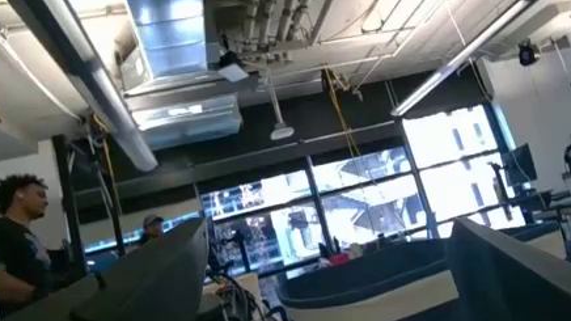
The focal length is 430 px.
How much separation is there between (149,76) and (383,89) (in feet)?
9.352

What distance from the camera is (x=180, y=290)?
86 mm

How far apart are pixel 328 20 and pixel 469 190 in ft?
8.121

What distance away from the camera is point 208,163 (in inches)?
187.37

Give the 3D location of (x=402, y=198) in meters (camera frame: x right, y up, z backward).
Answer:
(1.307, -0.423, -4.711)

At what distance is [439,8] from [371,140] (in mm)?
1583

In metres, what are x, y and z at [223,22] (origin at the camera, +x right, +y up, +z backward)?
(-0.497, 1.103, -3.469)

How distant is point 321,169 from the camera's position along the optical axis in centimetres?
477.0

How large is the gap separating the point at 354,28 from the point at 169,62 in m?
1.825

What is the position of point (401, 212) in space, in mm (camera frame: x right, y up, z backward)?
(1284, -580, -4678)

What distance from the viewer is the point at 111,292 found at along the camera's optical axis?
0.221ft

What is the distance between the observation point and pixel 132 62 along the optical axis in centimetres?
330.1

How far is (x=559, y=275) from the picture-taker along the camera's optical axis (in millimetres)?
72

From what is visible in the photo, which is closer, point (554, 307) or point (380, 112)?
point (554, 307)

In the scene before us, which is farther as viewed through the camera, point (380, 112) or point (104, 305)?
point (380, 112)

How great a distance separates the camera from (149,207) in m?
4.627

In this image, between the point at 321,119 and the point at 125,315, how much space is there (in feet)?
16.102

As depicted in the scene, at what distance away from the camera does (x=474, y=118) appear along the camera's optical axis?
491.2 centimetres

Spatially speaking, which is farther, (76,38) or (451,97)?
(451,97)

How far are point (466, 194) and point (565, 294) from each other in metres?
5.038

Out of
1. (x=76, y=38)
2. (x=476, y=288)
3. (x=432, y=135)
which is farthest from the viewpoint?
(x=432, y=135)

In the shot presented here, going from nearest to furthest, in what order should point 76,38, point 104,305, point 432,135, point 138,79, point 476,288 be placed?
point 104,305 → point 476,288 → point 76,38 → point 138,79 → point 432,135

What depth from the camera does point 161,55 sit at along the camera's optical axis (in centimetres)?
288.4
